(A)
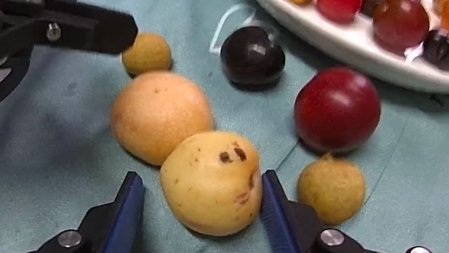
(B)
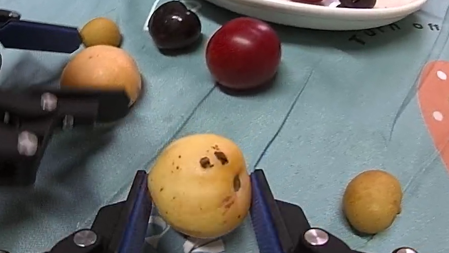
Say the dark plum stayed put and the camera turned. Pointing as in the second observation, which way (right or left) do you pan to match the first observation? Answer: Left
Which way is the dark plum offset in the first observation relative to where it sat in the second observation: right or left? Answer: Right
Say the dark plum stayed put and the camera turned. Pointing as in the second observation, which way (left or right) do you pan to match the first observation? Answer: Left
